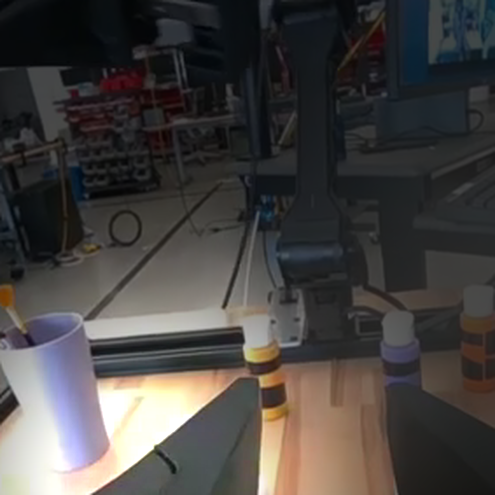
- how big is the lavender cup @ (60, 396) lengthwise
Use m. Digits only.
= 0.141
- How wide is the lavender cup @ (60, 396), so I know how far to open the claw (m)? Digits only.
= 0.063
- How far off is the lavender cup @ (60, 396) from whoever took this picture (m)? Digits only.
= 0.485
